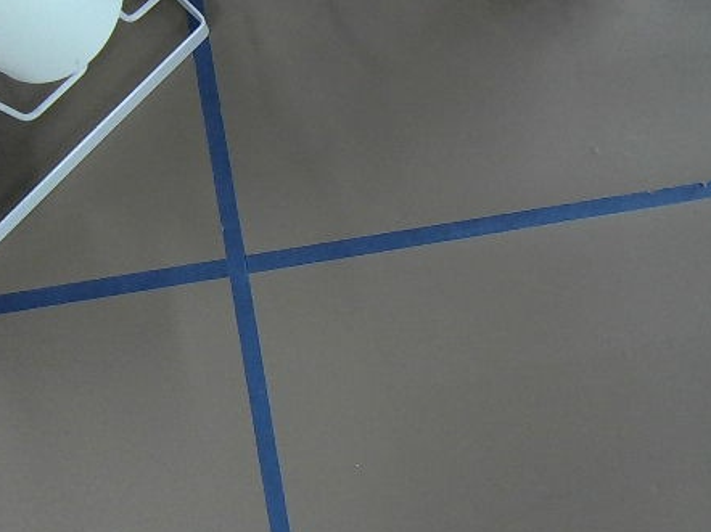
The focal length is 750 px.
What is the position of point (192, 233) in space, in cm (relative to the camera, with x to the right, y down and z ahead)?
(-8.5, -1.7, 40.3)

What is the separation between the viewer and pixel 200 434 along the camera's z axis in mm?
396

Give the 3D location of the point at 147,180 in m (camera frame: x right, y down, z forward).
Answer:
(-0.109, -0.045, 0.404)

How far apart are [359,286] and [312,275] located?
0.026 m

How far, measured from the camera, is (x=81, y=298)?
1.306 ft

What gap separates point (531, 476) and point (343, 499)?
0.103 m

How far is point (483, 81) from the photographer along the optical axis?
1.363 feet

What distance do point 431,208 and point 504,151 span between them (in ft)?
0.171

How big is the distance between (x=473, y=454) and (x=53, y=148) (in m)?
0.273

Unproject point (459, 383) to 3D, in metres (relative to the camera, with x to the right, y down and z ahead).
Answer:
(0.056, 0.064, 0.403)

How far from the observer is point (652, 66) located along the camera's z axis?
16.55 inches

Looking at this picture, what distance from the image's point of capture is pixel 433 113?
41.3 centimetres

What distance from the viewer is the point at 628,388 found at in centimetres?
40.7

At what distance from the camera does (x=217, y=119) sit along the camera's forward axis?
0.408 m

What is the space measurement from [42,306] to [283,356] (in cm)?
12.5

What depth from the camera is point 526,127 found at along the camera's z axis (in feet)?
1.361

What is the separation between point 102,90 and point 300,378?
18.3 centimetres

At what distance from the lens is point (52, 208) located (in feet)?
1.316
